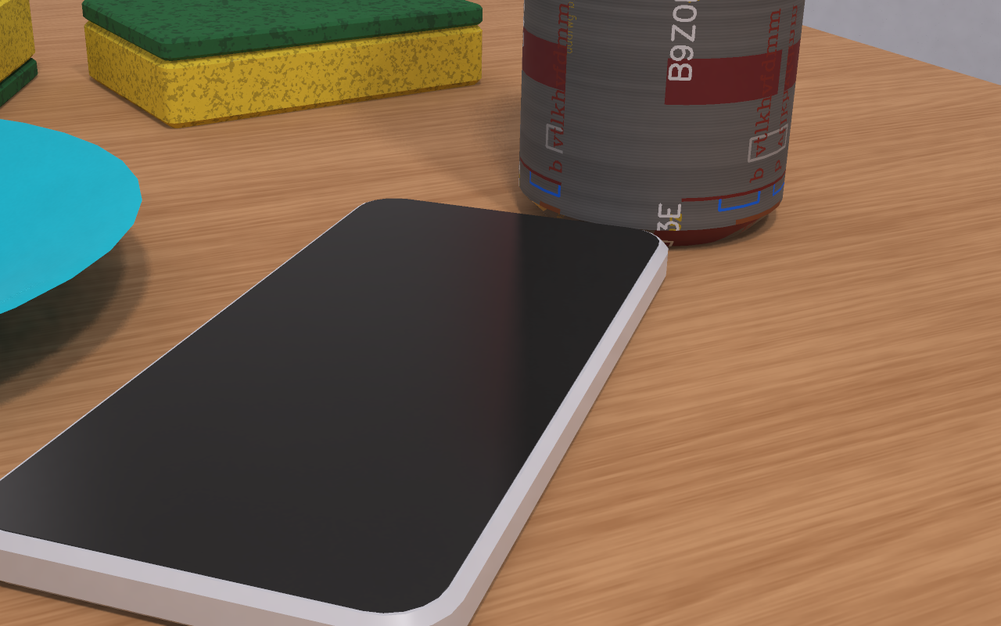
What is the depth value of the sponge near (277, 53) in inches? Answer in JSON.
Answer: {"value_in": 15.2}
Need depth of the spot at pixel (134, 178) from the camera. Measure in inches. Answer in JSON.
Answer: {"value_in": 10.8}
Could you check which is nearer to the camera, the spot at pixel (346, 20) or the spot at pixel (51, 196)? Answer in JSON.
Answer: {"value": "spot at pixel (51, 196)"}
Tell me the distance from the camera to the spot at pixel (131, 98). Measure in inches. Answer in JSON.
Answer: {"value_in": 15.6}
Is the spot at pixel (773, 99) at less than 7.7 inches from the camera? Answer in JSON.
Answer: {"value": false}
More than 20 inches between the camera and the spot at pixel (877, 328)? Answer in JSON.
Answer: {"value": false}
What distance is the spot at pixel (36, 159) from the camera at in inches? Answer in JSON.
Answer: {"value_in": 11.6}
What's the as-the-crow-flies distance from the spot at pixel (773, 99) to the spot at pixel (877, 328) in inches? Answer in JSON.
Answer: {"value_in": 2.3}
